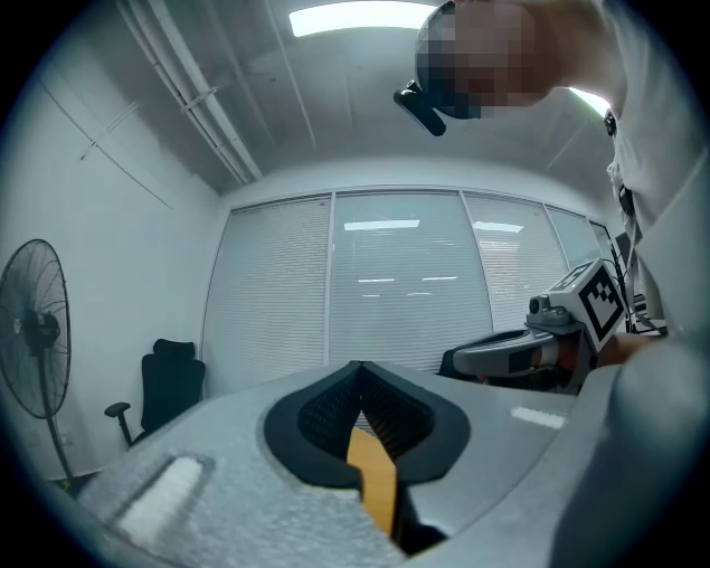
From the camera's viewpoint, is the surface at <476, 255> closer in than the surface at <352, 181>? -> yes
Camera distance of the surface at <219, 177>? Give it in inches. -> ~58.2 in
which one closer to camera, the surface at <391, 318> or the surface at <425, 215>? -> the surface at <391, 318>
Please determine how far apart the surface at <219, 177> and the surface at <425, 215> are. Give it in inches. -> ~90.5 in
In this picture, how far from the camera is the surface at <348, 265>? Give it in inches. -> ~45.0 in
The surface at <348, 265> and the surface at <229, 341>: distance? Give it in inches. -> ~42.6 in
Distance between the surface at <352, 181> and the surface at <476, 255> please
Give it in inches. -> ~46.7 in
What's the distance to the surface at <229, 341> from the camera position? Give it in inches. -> ~43.0 in
